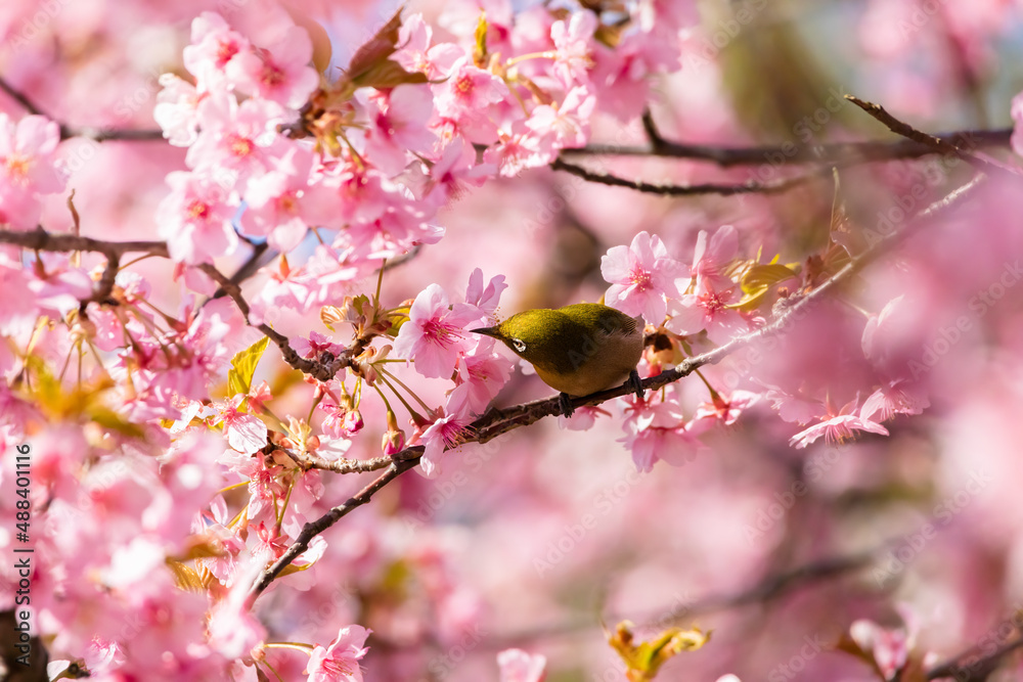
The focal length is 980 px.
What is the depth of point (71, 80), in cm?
84.4
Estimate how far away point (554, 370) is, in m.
0.474
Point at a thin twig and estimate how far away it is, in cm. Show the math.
Position in the image: (792, 148)
Edge pixels: (562, 151), (1007, 142)
Apparent span = √((1007 - 562)² + (151 - 142)²) = 445 px
Actual span ≈ 28.2 cm
Depth = focal length · actual span / apparent span = 980 · 28.2 / 445 = 62.1 cm
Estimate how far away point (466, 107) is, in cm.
46.5
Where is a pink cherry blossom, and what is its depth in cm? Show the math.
Position in the image: (836, 430)
Edge pixels: (789, 439), (886, 428)
Apparent span = √((886 - 789)² + (439 - 428)²) = 98 px
Actual span ≈ 4.4 cm
Depth = focal length · actual span / apparent span = 980 · 4.4 / 98 = 44.0 cm
